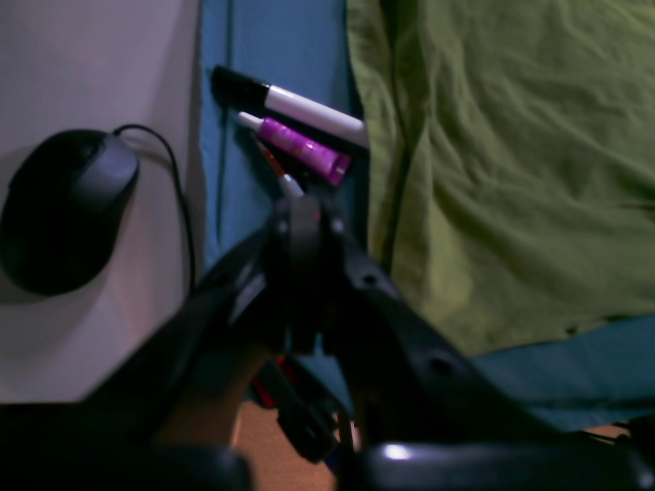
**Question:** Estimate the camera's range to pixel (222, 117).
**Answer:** 26.6 cm

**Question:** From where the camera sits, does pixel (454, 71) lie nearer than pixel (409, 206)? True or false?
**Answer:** false

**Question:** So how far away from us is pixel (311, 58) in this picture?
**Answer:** 29.2 cm

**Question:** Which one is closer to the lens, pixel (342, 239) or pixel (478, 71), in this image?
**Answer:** pixel (342, 239)

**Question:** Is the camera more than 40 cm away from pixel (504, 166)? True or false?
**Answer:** false

